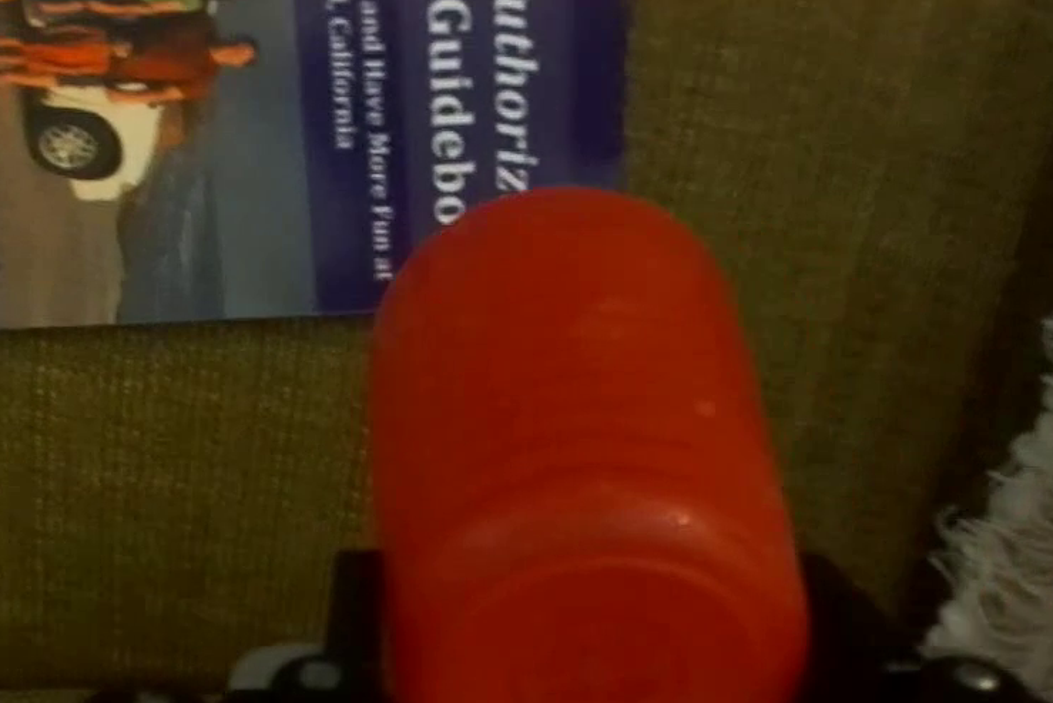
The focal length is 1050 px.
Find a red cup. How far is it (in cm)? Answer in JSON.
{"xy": [579, 502], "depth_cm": 13.3}
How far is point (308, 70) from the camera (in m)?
0.286
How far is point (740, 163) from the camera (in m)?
0.295
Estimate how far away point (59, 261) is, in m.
0.302
